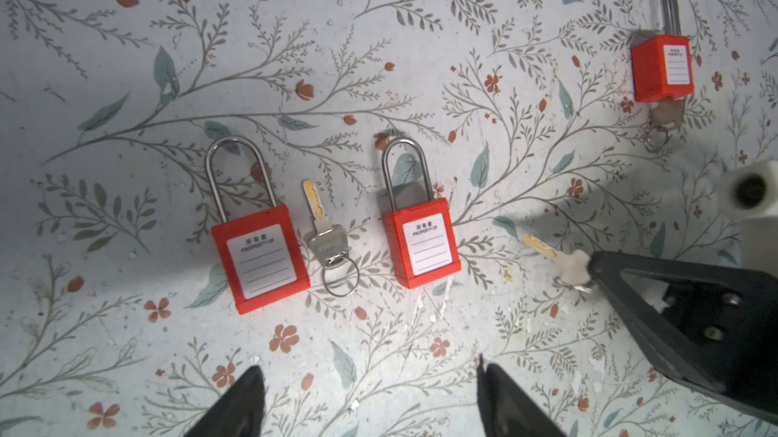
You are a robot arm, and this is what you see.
Input: From the camera's view, is my hand to the left of the unlatched padlock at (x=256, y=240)? True or false?
Output: false
Input: Please indicate whether the robot's gripper is to the left or right of the key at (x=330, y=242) in the image.
Output: right
